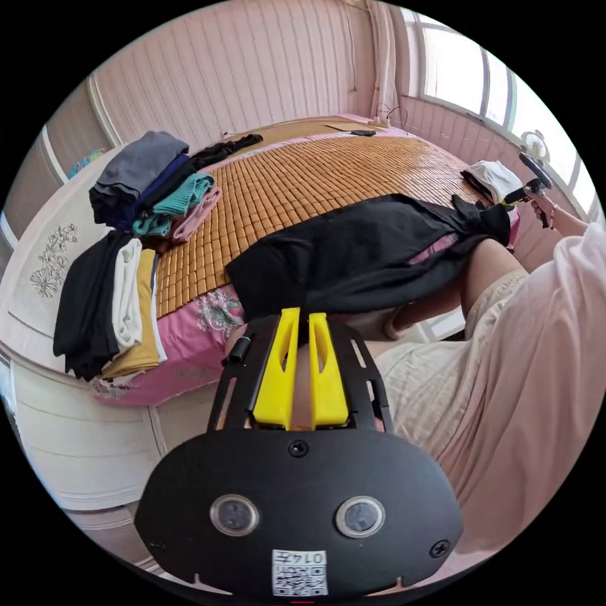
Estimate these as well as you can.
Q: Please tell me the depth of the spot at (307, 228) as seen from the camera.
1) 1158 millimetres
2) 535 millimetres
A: 2
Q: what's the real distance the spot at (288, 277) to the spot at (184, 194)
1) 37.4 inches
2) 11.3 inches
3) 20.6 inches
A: 3
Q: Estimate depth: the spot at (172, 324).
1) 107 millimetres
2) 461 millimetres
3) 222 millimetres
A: 2
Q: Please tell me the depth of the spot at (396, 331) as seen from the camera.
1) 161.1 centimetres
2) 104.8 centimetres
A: 2
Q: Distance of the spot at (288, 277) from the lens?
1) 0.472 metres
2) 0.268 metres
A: 1
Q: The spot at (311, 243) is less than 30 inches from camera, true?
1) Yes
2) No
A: 1
